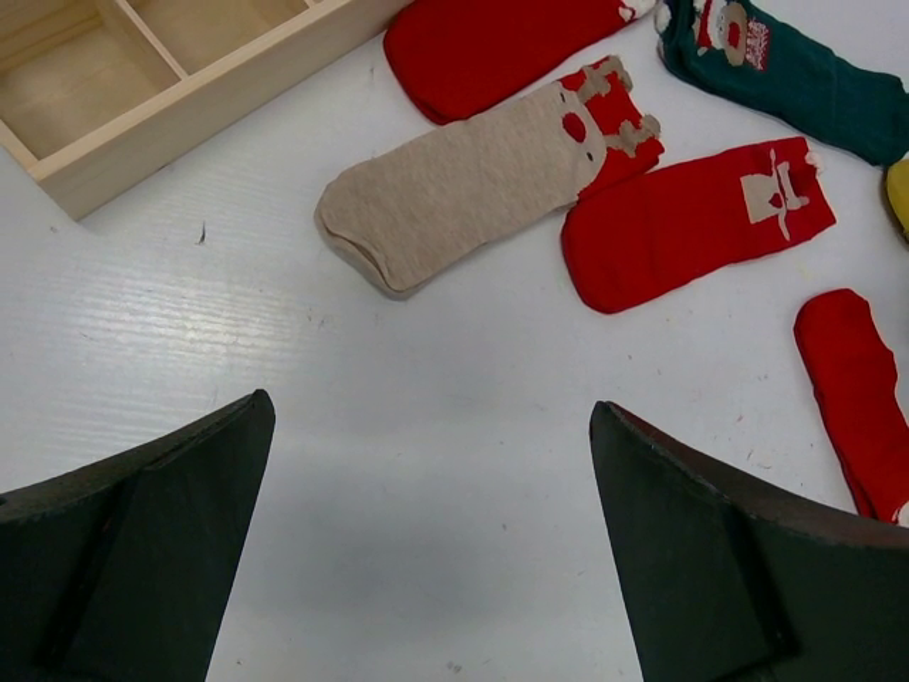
What's the depth of the red sock at <850, 365> in this frame in cm?
Answer: 43.5 centimetres.
Lateral offset direction of the red sock at <850, 365> relative to the TCP: left or right?
Answer: Right.
Do I correct left or right to get aligned with the wooden tray at <115, 85>?
Answer: Left.
remaining gripper advance to the wooden tray at <115, 85> in cm?
Answer: 20.8 centimetres.
